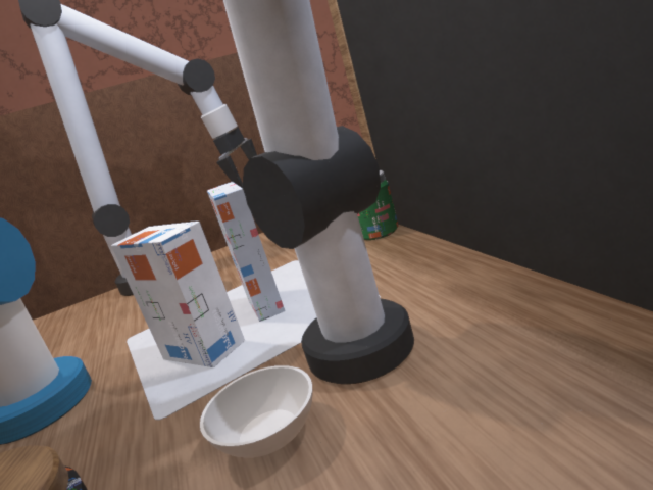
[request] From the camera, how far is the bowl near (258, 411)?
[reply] Close to 17.9 inches.
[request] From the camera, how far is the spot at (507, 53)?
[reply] Close to 25.9 inches.
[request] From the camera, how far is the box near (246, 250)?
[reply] Close to 24.5 inches.
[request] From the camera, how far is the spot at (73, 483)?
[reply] Close to 9.7 inches.
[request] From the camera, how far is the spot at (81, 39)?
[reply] Close to 33.0 inches.
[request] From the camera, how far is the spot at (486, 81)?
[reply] Close to 28.2 inches.
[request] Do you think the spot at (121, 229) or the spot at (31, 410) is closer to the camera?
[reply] The spot at (31, 410) is the nearer one.
